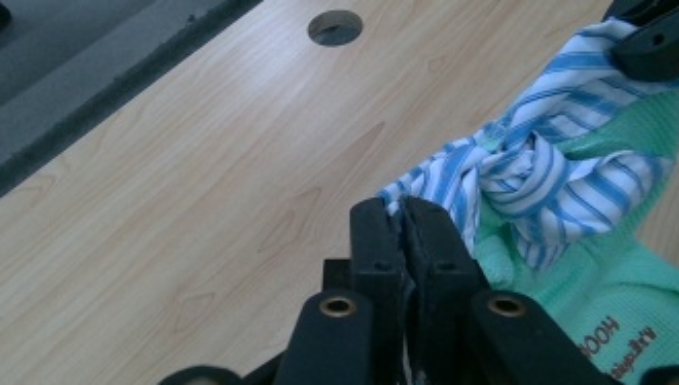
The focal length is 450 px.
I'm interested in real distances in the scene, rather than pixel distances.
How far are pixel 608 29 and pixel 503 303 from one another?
10.1cm

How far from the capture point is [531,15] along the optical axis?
14.94 inches

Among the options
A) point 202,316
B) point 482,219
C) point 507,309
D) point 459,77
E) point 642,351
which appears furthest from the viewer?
point 459,77

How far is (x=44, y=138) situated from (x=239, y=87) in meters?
1.025

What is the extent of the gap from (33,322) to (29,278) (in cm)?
3.2

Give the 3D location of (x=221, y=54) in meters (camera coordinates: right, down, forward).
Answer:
(-0.102, -0.119, 0.393)

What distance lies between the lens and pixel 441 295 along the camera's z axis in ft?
0.246

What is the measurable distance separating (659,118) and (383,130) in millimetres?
204

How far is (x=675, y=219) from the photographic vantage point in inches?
10.60

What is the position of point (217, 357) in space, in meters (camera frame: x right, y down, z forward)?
(-0.071, 0.096, 0.256)

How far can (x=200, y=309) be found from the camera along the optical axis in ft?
0.894

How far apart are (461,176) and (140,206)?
0.875ft

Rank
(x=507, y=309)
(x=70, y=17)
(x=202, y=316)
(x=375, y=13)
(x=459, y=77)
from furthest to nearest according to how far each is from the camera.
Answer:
(x=70, y=17) > (x=375, y=13) > (x=459, y=77) > (x=202, y=316) > (x=507, y=309)

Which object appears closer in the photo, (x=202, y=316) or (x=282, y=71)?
(x=202, y=316)

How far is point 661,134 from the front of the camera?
0.459ft

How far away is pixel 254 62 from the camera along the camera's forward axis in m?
0.384

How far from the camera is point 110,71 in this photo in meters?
1.238

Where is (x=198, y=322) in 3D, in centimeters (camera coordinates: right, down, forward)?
(-8.5, 7.9, 26.8)

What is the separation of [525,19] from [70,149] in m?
0.385

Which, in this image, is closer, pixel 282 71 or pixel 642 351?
pixel 642 351

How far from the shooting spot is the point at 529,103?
0.117 meters

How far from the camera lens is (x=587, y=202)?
0.404ft

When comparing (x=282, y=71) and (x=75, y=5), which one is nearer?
(x=282, y=71)
